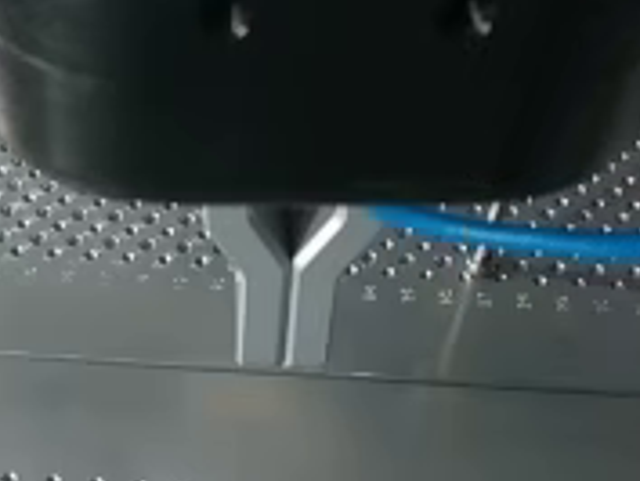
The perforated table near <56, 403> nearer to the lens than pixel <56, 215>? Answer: yes
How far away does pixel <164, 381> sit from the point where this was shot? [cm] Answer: 53.1 centimeters
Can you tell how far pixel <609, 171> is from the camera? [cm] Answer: 66.6 centimeters
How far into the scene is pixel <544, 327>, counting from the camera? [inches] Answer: 22.8 inches
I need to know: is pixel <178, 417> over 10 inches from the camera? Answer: yes
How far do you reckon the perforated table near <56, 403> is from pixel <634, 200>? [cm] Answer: 34.6 centimeters
